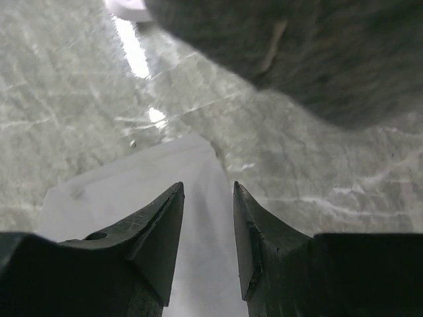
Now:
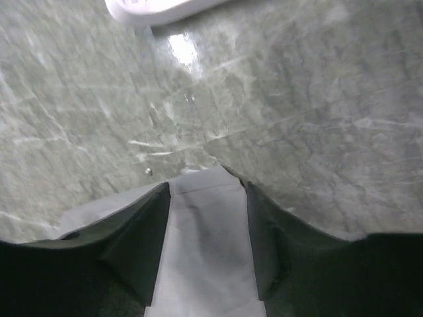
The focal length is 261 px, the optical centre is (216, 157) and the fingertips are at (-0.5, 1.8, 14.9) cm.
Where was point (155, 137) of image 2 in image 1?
[139, 113]
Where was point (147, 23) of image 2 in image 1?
[134, 19]
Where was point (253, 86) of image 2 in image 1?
[218, 68]
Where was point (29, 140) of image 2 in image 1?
[16, 124]
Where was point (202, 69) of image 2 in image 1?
[178, 56]
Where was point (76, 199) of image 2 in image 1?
[62, 176]
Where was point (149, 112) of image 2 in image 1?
[134, 92]
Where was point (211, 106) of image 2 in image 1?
[186, 85]
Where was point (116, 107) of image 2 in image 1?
[105, 89]
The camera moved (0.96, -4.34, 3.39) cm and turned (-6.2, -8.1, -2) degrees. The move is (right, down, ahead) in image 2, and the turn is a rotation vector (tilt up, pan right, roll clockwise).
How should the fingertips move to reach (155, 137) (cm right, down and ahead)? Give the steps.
Match in image 1: (139, 113)
Lens distortion: small
With the camera's turn undone = (139, 113) rotated by (6.2, 8.1, 2) degrees = (178, 83)
Shift in y = 83 − 137 = -54 px
Pixels from centre = 83 − 157 = -74 px
Depth = (focal length × move down − pixels from centre × move ahead) ÷ shift = (261 × (-4.34) − (-74) × 3.39) ÷ (-54) = (-1132.74 − (-250.86)) ÷ (-54) = -881.88 ÷ (-54) = 16.3 cm
Right of the camera = (x − centre x) × depth ÷ focal length = (155 − 216) × 16.3 ÷ 261 = -3.8 cm
Down from the camera = (y − centre y) × depth ÷ focal length = (137 − 157) × 16.3 ÷ 261 = -1.2 cm
Offset = (right, down, depth) − fingertips = (-3.8, -1.2, 16.3) − (-0.5, 1.8, 14.9) = (-3.3, -3.0, 1.4) cm
Between the fingers? no
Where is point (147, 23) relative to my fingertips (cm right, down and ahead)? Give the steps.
Match in image 1: (134, 19)
Lens distortion: small
With the camera's turn undone = (134, 19) rotated by (6.2, 8.1, 2) degrees = (175, -16)
Shift in y = -16 − 23 = -39 px
Pixels from centre = -16 − 157 = -173 px
Depth = (focal length × move down − pixels from centre × move ahead) ÷ shift = (261 × (-4.34) − (-173) × 3.39) ÷ (-39) = (-1132.74 − (-586.47)) ÷ (-39) = -546.27 ÷ (-39) = 14.0 cm
Right of the camera = (x − centre x) × depth ÷ focal length = (147 − 216) × 14.0 ÷ 261 = -3.7 cm
Down from the camera = (y − centre y) × depth ÷ focal length = (23 − 157) × 14.0 ÷ 261 = -7.2 cm
Offset = (right, down, depth) − fingertips = (-3.7, -7.2, 14.0) − (-0.5, 1.8, 14.9) = (-3.2, -9.0, -0.9) cm
Between the fingers? no
